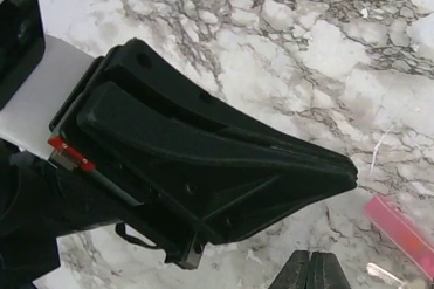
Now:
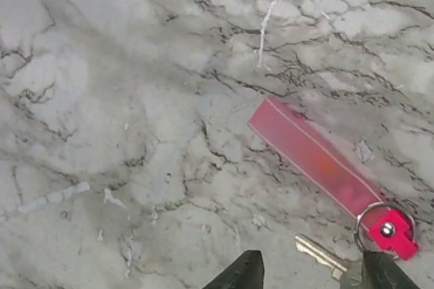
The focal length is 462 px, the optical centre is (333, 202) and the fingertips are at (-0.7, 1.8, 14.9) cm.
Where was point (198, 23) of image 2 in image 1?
[330, 144]
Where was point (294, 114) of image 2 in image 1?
[393, 207]
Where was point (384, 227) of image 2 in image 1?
out of view
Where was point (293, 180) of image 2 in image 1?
[388, 252]
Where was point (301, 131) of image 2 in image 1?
[398, 219]
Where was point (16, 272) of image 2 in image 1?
out of view
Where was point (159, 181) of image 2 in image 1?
[290, 247]
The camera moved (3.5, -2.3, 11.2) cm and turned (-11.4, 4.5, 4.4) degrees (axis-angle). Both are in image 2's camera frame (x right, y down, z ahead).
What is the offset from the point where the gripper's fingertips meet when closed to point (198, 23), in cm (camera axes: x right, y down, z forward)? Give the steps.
Same point in image 1: (330, 144)
Lens distortion: small
With the camera's turn undone = (330, 144) rotated by (11.4, -4.5, -4.4) degrees = (284, 48)
Disparity in x = 284 - 198 = 86 px
Pixels from centre = 284 - 333 = -49 px
Depth = (focal length * move right - pixels from centre * move ahead) / disparity = (462 * 3.5 - (-49) * 11.2) / 86 = (1617 - (-548.8)) / 86 = 2165.8 / 86 = 25.2 cm
Right of the camera = (x - centre x) * depth / focal length = (198 - 333) * 25.2 / 462 = -7.4 cm
Down from the camera = (y - centre y) * depth / focal length = (23 - 202) * 25.2 / 462 = -9.8 cm
From the fingertips = (right, down, depth) - fingertips = (-7.4, -9.8, 25.2) - (-0.7, 1.8, 14.9) = (-6.7, -11.6, 10.3) cm
Between the fingers? no
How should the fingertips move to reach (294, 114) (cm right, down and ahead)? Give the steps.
Same point in image 1: (393, 207)
Lens distortion: small
With the camera's turn undone = (393, 207) rotated by (11.4, -4.5, -4.4) degrees = (354, 111)
Disparity in x = 354 - 294 = 60 px
Pixels from centre = 354 - 333 = 21 px
Depth = (focal length * move right - pixels from centre * move ahead) / disparity = (462 * 3.5 - 21 * 11.2) / 60 = (1617 - 235.2) / 60 = 1381.8 / 60 = 23.0 cm
Right of the camera = (x - centre x) * depth / focal length = (294 - 333) * 23.0 / 462 = -1.9 cm
Down from the camera = (y - centre y) * depth / focal length = (114 - 202) * 23.0 / 462 = -4.4 cm
From the fingertips = (right, down, depth) - fingertips = (-1.9, -4.4, 23.0) - (-0.7, 1.8, 14.9) = (-1.2, -6.2, 8.1) cm
Between the fingers? no
